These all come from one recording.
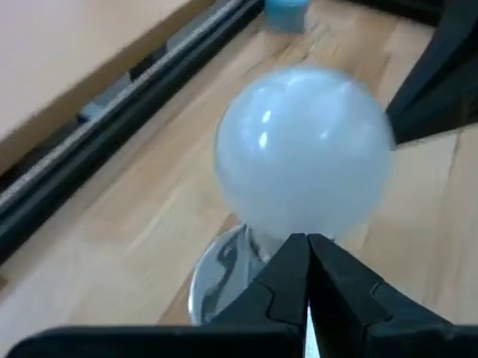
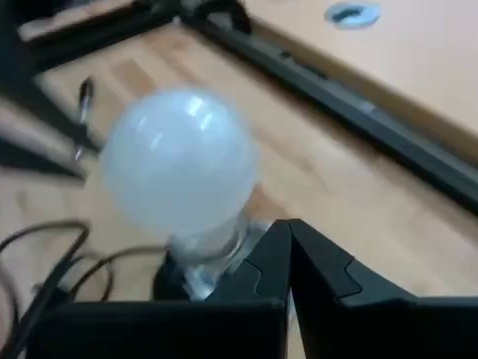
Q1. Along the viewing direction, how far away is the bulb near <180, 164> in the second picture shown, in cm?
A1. 10.5

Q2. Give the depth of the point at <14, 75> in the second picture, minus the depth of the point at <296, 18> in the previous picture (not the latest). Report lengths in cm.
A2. -26.3

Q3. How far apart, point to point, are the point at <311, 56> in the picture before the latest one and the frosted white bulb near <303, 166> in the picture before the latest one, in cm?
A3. 29.2

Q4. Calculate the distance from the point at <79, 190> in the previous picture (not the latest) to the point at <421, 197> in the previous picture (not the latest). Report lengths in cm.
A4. 25.2

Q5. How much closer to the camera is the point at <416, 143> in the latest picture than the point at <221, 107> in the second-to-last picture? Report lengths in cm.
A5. 6.1

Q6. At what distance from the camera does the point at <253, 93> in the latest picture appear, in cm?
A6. 36.9

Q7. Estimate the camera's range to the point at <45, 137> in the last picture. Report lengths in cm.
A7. 36.7

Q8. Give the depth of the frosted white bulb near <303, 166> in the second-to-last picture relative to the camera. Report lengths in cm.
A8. 12.0

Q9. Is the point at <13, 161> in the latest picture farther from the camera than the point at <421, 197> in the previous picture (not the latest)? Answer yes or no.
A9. no

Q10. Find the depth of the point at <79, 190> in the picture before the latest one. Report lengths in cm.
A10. 27.2

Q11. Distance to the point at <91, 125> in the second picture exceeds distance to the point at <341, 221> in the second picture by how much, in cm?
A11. 12.2

